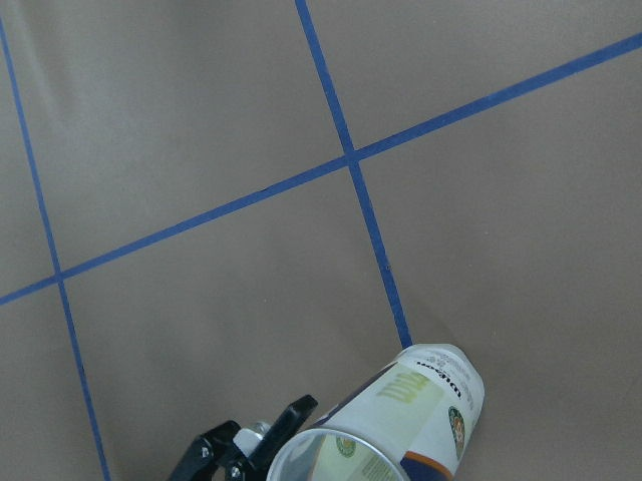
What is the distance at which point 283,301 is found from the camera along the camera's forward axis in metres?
0.45

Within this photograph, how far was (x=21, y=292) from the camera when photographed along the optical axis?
597mm

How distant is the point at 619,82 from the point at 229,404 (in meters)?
0.45

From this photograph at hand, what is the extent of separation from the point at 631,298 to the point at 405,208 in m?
0.18

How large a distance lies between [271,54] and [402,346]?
0.30m

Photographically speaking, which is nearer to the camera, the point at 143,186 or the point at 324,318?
the point at 324,318

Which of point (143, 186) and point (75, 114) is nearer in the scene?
point (143, 186)

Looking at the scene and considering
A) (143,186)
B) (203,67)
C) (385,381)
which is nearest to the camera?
(385,381)

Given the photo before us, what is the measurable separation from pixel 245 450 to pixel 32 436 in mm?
458

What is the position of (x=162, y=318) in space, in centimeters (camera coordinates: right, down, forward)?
(-17.5, 8.7, 50.8)

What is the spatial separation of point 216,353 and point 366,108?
287 millimetres

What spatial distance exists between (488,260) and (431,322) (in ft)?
0.23

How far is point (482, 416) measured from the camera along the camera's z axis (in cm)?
38.0

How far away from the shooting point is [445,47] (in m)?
0.38

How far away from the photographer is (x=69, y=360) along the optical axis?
0.57 meters

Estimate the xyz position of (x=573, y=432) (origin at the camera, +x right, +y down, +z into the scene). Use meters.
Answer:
(0.193, 0.149, 0.353)

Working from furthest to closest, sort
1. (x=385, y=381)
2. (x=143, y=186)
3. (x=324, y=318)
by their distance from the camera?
(x=143, y=186)
(x=324, y=318)
(x=385, y=381)

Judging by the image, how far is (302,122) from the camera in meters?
0.43

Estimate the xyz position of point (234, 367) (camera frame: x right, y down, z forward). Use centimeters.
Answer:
(-8.9, 13.1, 47.3)

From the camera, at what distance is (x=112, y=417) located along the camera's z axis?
0.54m

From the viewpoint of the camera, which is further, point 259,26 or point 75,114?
point 75,114

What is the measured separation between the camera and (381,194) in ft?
1.33

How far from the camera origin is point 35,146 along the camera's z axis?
0.58 meters
